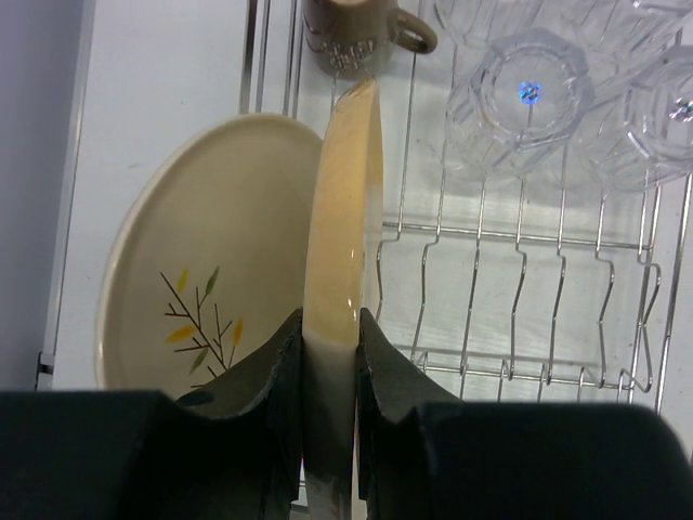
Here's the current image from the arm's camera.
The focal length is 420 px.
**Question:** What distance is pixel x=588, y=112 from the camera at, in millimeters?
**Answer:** 241 millimeters

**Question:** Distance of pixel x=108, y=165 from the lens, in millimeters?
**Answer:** 352 millimeters

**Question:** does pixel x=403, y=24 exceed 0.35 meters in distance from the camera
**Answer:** No

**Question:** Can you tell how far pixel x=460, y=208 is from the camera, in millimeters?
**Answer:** 339 millimeters

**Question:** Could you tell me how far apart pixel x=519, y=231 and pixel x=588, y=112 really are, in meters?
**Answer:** 0.113 meters

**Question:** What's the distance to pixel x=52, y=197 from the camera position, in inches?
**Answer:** 14.8 inches

